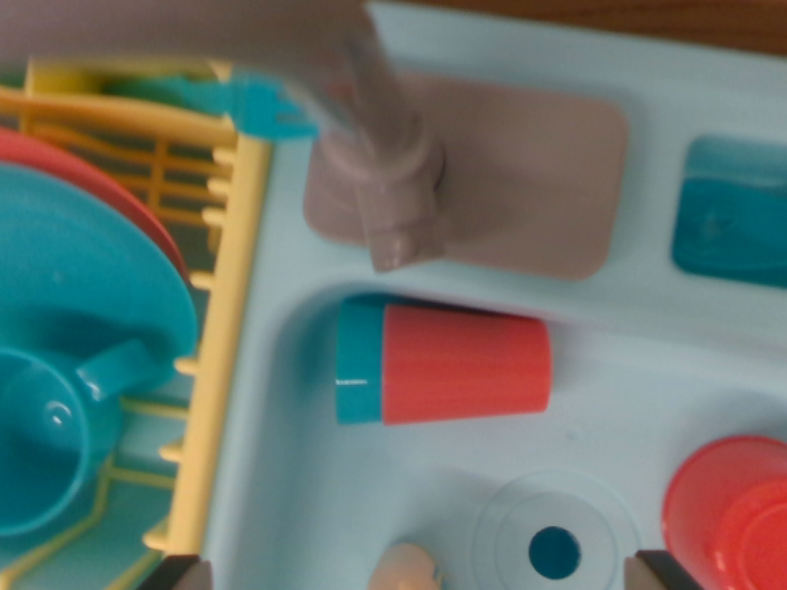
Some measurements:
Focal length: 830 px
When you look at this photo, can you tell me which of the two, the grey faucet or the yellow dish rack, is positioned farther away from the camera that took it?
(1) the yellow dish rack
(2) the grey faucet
1
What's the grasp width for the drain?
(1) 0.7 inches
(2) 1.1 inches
1
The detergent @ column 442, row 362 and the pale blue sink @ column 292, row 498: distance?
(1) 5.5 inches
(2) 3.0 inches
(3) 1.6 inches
2
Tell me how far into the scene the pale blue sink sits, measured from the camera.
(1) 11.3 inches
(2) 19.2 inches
1
